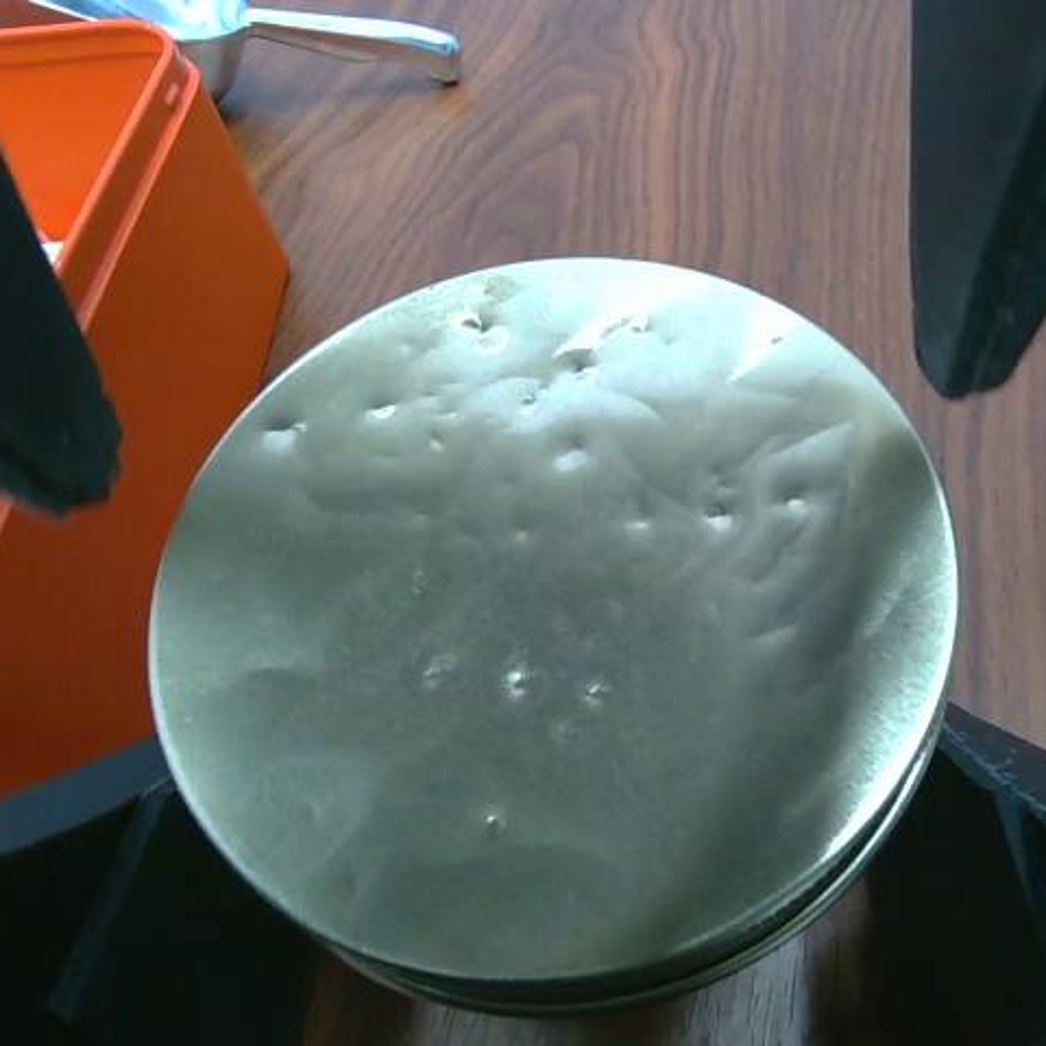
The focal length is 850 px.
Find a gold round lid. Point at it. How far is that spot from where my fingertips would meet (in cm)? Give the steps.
Where the fingertips would meet: pixel (605, 670), depth ≈ 14.8 cm
Gold round lid: pixel (554, 630), depth ≈ 8.0 cm
Forward = object depth - fingertip depth = 8.0 - 14.8 = -6.8 cm
Right of the fingertips ≈ -0.1 cm
Down from the fingertips ≈ -1.5 cm
Total distance = √(forward² + right² + down²) = √((-6.8)² + (-0.1)² + (-1.5)²) = 7.0 cm
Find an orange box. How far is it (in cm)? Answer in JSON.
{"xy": [171, 360], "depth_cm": 16.7}
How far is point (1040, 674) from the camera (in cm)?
15.3
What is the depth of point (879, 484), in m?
0.09
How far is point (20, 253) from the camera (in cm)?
8.0
